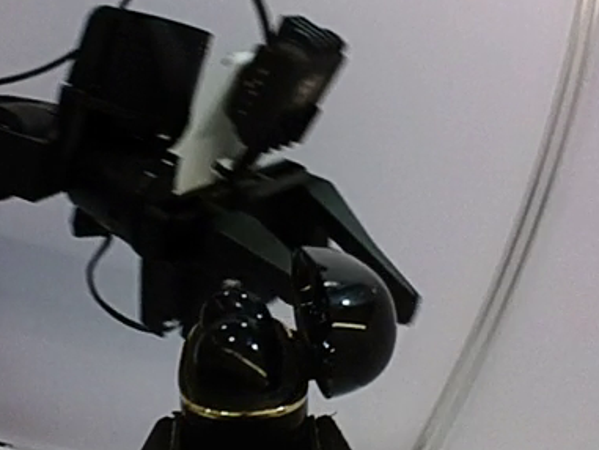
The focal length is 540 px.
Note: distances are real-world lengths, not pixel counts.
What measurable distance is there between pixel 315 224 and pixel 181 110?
0.097 meters

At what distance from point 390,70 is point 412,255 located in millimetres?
252

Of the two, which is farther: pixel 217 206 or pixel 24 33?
pixel 24 33

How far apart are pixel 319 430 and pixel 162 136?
0.733 feet

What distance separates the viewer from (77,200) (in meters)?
0.290

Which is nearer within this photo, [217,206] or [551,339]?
[217,206]

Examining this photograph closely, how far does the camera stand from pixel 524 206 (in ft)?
2.484

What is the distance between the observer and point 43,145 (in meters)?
0.266

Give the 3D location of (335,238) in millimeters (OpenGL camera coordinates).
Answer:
(16, -6, -243)

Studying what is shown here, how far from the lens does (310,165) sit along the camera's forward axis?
648 millimetres

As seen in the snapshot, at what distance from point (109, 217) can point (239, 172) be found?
8.5cm

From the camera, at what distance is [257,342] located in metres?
0.087

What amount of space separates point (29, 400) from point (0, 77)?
1.398ft

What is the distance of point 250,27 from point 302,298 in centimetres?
53.2

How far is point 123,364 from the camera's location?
0.659 metres

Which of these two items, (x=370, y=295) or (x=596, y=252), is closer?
(x=370, y=295)

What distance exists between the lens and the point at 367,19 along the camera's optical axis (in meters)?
0.612

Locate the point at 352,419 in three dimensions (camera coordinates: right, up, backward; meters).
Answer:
(0.086, -0.299, -0.793)

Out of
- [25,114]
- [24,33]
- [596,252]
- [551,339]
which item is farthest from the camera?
[551,339]

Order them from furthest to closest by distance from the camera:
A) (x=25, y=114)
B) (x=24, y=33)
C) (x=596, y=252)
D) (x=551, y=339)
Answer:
(x=551, y=339) > (x=596, y=252) > (x=24, y=33) > (x=25, y=114)

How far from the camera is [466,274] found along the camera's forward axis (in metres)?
0.767

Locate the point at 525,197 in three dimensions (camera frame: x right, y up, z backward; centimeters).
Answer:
(33.8, 3.4, -75.5)

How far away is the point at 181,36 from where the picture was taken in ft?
0.865
